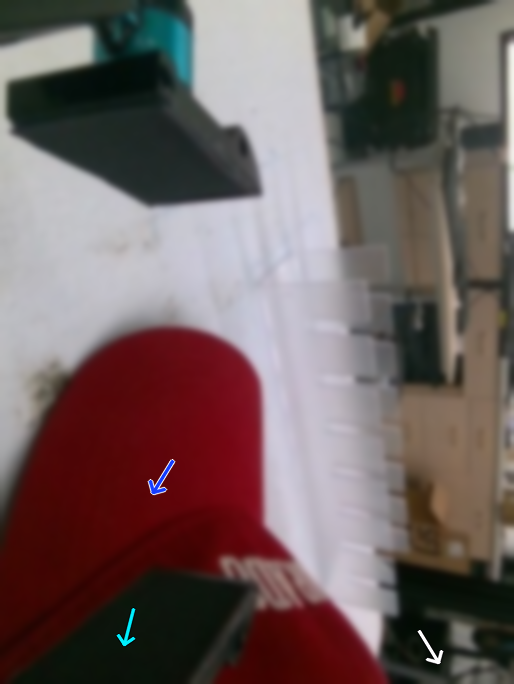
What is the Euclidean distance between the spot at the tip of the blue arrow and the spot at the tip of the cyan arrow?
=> about 0.09 metres
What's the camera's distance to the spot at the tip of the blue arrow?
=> about 0.17 metres
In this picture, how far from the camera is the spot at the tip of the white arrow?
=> about 3.02 metres
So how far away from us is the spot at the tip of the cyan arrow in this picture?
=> about 0.08 metres
